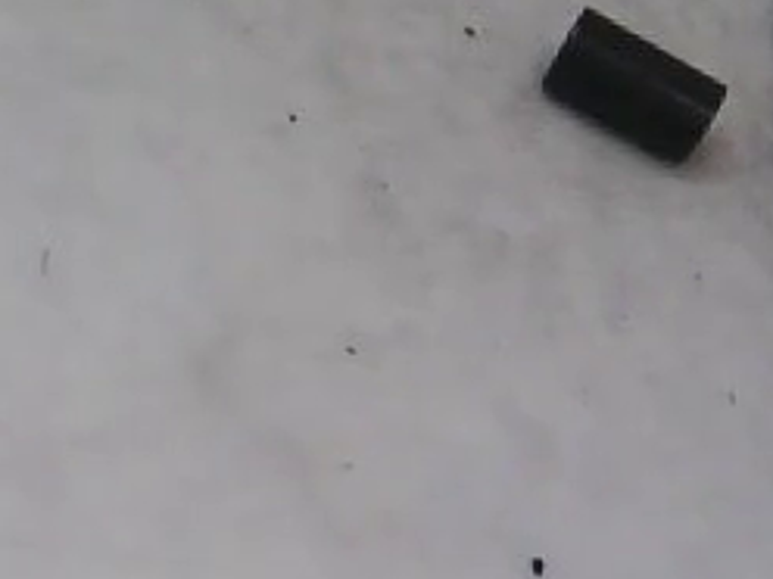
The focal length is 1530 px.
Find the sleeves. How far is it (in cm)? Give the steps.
Pixel: (634, 85)
Opposite edges: (562, 48), (705, 131)
Size in pixels = √((705 − 562)² + (131 − 48)²) = 165 px
Actual size ≈ 3.3 cm
Distance = focal length × actual size / size in pixels = 1530 × 3.3 / 165 = 30.6 cm
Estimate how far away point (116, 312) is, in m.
0.240
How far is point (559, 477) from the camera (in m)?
0.251
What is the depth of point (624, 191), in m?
0.305
